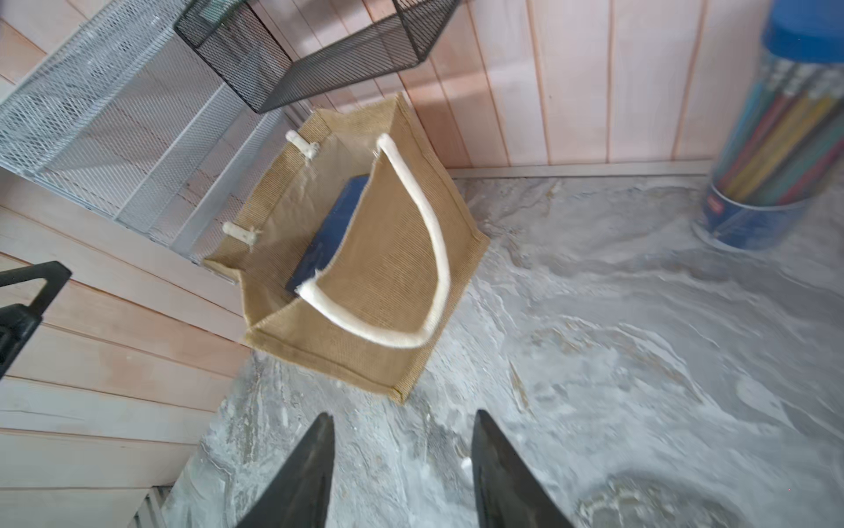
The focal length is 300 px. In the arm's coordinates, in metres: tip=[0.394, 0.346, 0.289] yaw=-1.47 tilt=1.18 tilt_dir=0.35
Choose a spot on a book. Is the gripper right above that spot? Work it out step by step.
Book: pixel (329, 233)
Spot straight below the gripper: (553, 478)
Offset right in the image: about -0.200 m
Offset up in the image: about 0.260 m
Image right, in the arm's axes = (cos(yaw), sin(yaw)) = (cos(-1.47), sin(-1.47)) = (0.101, -0.995)
Image up, in the arm's axes = (-sin(yaw), cos(yaw)) = (0.995, 0.101)
Move = offset right * image right + offset up * image up = -0.200 * (0.101, -0.995) + 0.260 * (0.995, 0.101) = (0.238, 0.225) m
Goal = tip + move = (0.394, 0.346) + (0.238, 0.225) = (0.632, 0.571) m
Distance to move = sqrt(0.238^2 + 0.225^2) = 0.328 m
Lined up (within 0.02 m)? 0.328 >= 0.02, so no
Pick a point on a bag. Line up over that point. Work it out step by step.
Bag: pixel (383, 274)
Spot straight below the gripper: (553, 478)
Offset right in the image: about -0.105 m
Offset up in the image: about 0.166 m
Image right, in the arm's axes = (cos(yaw), sin(yaw)) = (cos(-1.47), sin(-1.47)) = (0.101, -0.995)
Image up, in the arm's axes = (-sin(yaw), cos(yaw)) = (0.995, 0.101)
Move = offset right * image right + offset up * image up = -0.105 * (0.101, -0.995) + 0.166 * (0.995, 0.101) = (0.155, 0.121) m
Goal = tip + move = (0.394, 0.346) + (0.155, 0.121) = (0.549, 0.467) m
Distance to move = sqrt(0.155^2 + 0.121^2) = 0.197 m
Lined up to begin with (within 0.02 m)? 0.197 >= 0.02, so no
